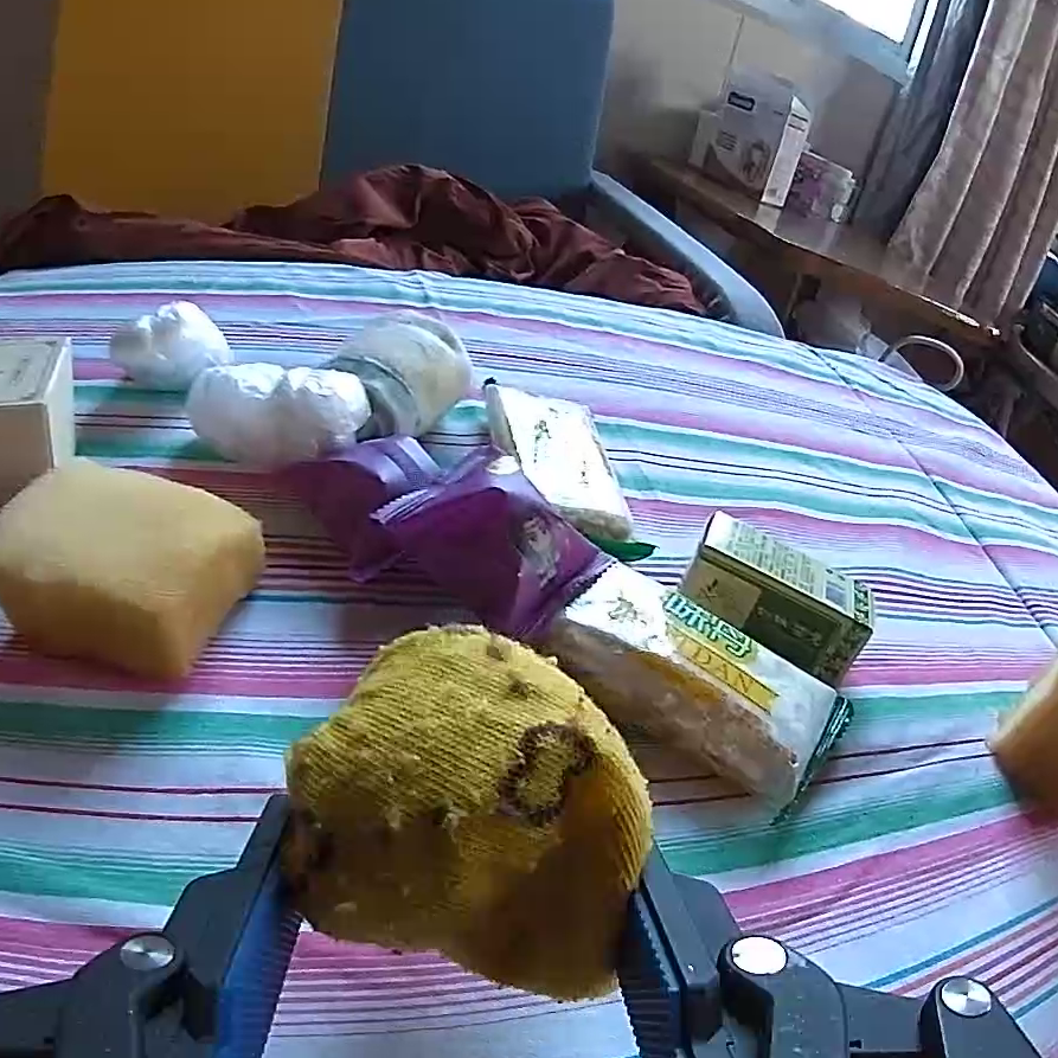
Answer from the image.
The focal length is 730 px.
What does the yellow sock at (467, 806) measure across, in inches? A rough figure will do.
2 inches
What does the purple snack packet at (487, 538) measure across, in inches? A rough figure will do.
2 inches
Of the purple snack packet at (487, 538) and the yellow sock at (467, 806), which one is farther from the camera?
the purple snack packet
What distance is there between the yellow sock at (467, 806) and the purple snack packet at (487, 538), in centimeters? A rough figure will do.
13 centimeters
